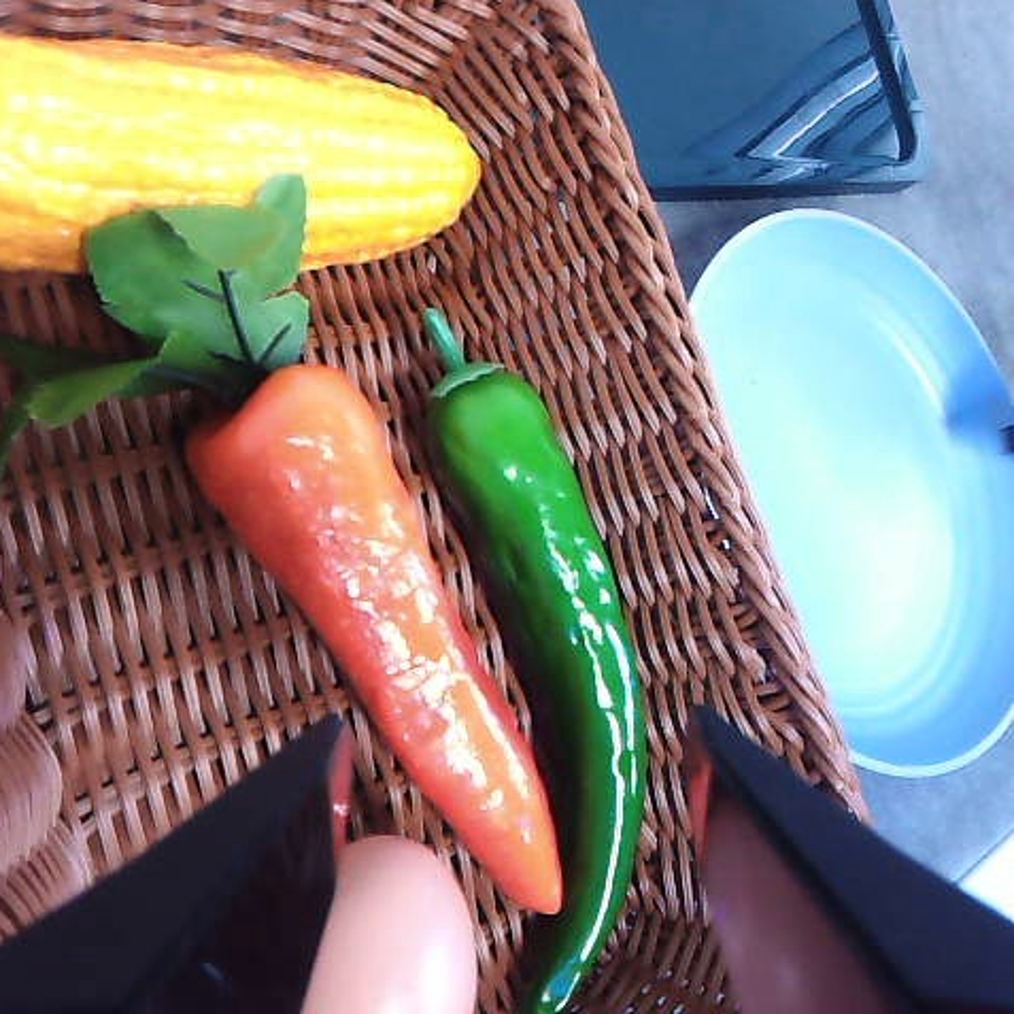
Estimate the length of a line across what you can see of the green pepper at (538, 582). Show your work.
Real size: about 14.6 cm
Endpoints: (503, 367), (599, 957)
Apparent size = sqrt((599 - 503)^2 + (957 - 367)^2) = 598 px
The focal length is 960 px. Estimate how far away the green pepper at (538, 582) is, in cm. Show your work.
Distance = focal length * real size / apparent size = 960 * 14.6 / 598 = 23.4 cm
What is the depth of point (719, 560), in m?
0.25
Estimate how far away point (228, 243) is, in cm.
19.4
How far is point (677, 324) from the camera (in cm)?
24.6
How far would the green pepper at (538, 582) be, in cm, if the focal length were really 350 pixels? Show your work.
Distance = focal length * real size / apparent size = 350 * 14.6 / 598 = 8.5 cm
